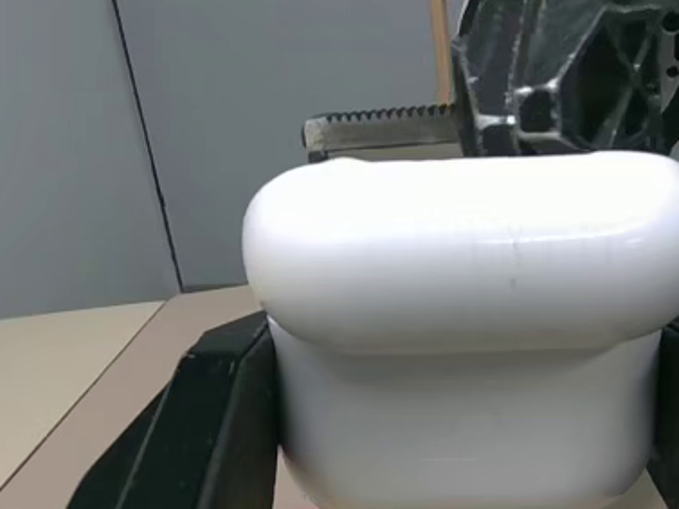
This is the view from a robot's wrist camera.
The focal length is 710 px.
Find which of the spot at (x=573, y=40) and the case @ (x=472, y=330) lies farther from the camera. Reply in plain English. The spot at (x=573, y=40) is deeper.
The spot at (x=537, y=362) is how far from the case @ (x=472, y=330)? Reply in plain English. I'd say 1.4 cm.
The spot at (x=191, y=457) — depth? Reply in plain English. Roughly 6.6 cm.
